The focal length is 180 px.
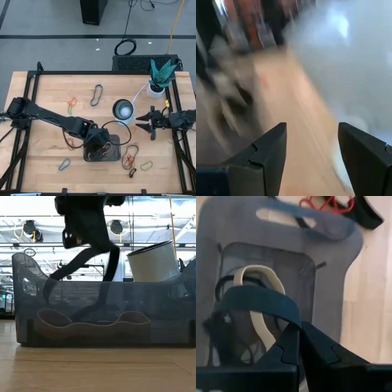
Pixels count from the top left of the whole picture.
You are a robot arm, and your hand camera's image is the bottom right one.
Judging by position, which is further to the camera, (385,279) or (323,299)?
(385,279)

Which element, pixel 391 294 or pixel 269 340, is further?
pixel 391 294

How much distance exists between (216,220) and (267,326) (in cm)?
12.0

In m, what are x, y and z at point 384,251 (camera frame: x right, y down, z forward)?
(0.137, -0.064, 0.278)

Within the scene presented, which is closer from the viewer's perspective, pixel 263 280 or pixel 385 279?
pixel 263 280

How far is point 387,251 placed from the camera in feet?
0.918

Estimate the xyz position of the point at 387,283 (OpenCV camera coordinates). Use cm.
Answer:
(13.9, -1.6, 27.5)

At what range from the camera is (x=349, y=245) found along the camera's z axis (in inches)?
6.74

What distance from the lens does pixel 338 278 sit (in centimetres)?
19.1

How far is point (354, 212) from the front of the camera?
0.256m

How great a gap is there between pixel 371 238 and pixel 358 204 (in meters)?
0.052

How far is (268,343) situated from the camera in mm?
192

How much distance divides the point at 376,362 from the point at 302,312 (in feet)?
0.441

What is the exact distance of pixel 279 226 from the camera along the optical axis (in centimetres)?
21.6

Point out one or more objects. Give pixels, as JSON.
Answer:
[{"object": "tan rubber band", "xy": [260, 324]}, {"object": "wide black rubber band", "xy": [255, 299]}]

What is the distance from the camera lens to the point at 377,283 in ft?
0.881

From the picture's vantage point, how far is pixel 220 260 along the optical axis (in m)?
0.198

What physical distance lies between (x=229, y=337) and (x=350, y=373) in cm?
17.3
